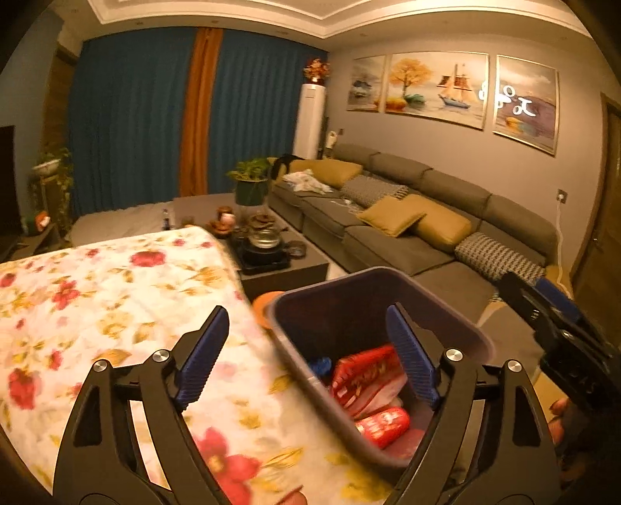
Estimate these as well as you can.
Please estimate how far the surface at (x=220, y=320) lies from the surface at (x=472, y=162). around 2235 mm
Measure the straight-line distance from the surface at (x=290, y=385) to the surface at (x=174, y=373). around 180 mm
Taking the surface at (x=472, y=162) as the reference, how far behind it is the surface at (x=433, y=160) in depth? around 341 mm
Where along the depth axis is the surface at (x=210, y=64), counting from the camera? around 2155 mm
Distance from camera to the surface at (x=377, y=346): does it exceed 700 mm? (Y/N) N
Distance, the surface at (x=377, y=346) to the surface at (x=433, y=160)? around 2140 mm
